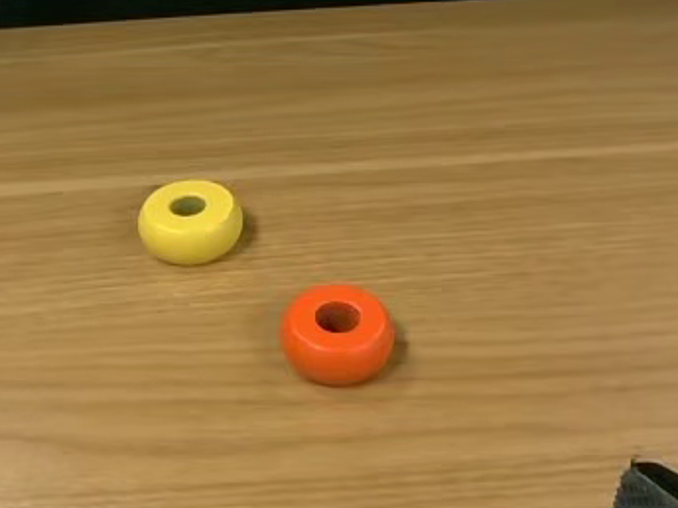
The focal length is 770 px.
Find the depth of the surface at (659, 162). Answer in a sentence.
The surface at (659, 162) sits about 43 centimeters away.

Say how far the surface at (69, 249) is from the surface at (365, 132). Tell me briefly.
Straight line: 18 centimeters.

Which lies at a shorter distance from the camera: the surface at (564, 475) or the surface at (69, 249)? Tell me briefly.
The surface at (564, 475).

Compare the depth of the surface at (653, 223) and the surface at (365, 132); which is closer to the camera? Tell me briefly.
The surface at (653, 223), it seems.

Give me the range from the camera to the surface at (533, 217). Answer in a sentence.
The surface at (533, 217) sits about 39 centimeters away.

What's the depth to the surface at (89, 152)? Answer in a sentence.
It's about 43 centimeters away.

